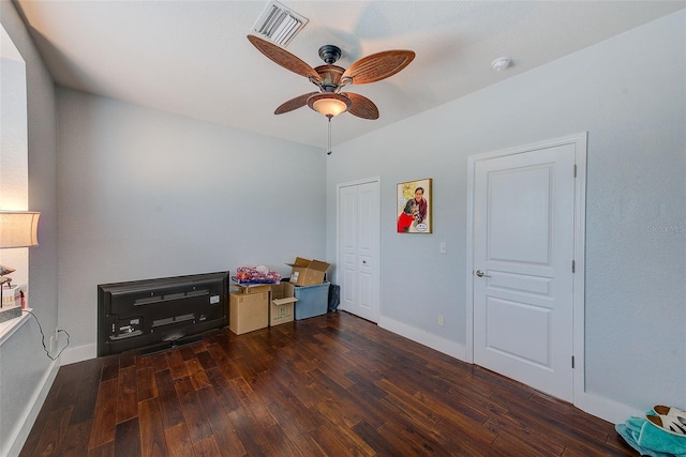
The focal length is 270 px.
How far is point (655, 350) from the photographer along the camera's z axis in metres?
1.74

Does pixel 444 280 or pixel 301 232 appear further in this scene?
pixel 301 232

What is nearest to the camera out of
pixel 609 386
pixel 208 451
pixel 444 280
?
pixel 208 451

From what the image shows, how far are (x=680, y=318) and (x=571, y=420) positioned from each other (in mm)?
966

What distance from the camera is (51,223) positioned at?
2.41m

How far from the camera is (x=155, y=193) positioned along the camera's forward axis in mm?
3105

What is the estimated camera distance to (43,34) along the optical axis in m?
1.89

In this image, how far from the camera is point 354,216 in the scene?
165 inches

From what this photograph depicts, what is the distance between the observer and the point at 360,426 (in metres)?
1.83

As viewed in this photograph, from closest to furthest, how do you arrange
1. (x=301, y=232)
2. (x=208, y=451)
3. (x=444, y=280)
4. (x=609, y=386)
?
(x=208, y=451) < (x=609, y=386) < (x=444, y=280) < (x=301, y=232)

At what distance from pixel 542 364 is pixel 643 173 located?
161cm

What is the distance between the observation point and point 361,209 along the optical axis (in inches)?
159

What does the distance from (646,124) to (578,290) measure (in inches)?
47.8

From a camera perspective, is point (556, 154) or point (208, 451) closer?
point (208, 451)

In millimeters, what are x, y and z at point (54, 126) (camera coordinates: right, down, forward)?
(-2700, -952, 2496)

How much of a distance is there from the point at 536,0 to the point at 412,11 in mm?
713

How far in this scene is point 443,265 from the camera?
2939 millimetres

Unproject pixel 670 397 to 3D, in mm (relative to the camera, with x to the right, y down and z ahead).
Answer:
(2075, 1073, 1692)

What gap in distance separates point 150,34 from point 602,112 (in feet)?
10.8

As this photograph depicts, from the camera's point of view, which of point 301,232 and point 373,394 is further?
point 301,232

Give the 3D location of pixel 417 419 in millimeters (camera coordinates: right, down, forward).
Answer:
(533, 1364, 1909)

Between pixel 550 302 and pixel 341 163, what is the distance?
3263 mm

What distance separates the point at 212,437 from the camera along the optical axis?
172 centimetres
